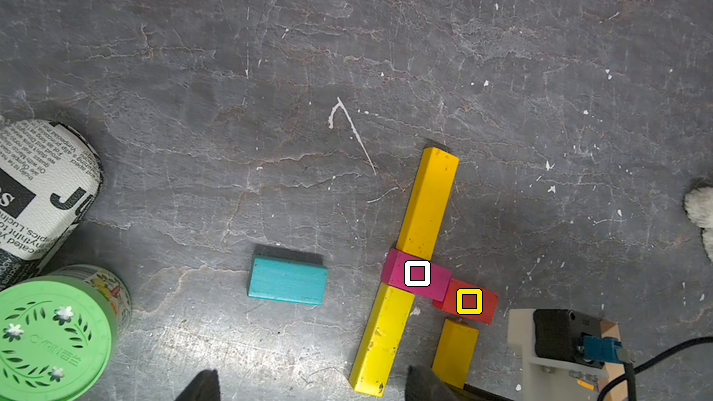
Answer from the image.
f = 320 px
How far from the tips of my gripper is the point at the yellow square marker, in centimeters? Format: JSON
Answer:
{"value_cm": 24.9}
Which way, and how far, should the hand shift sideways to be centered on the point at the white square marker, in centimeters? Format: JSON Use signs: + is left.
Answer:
{"left_cm": -9.2}
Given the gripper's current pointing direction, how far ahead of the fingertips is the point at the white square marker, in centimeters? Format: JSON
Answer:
{"value_cm": 16.3}
